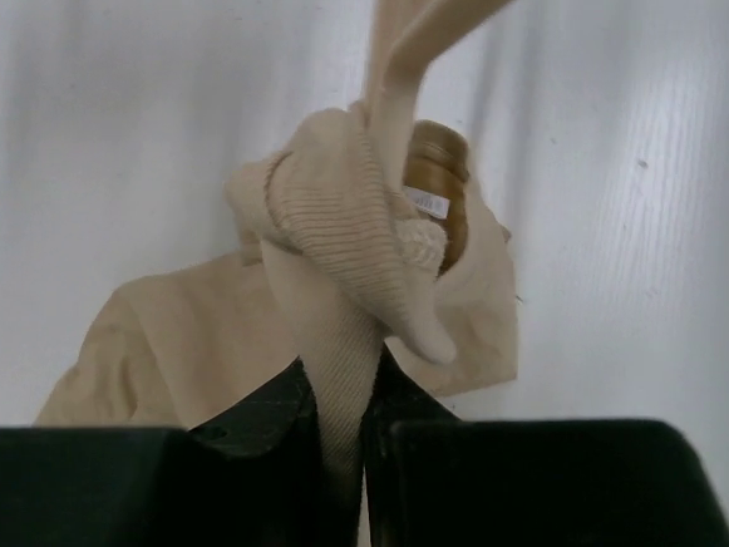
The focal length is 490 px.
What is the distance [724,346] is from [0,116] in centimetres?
55.7

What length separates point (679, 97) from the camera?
322mm

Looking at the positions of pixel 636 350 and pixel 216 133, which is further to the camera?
pixel 216 133

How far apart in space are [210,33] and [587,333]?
34.5 centimetres

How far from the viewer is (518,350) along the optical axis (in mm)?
337

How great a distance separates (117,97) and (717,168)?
0.427m

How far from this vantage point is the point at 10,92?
0.386 metres

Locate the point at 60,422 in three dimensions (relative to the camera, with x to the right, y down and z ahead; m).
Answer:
(-0.220, 0.108, 0.350)

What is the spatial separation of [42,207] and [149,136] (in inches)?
4.16

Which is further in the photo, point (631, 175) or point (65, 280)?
point (65, 280)

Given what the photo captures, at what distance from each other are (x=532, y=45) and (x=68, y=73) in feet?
1.131

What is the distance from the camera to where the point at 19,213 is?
386mm

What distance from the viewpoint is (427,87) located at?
0.344m

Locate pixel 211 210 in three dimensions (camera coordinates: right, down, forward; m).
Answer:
(-0.113, -0.047, 0.365)

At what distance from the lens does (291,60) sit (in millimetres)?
356

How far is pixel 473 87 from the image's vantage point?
0.340m

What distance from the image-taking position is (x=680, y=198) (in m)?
0.323

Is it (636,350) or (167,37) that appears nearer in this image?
(636,350)

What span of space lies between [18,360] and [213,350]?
0.185 m

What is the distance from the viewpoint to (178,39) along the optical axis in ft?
1.205

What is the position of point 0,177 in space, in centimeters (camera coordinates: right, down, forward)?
(-28.8, -7.6, 38.8)
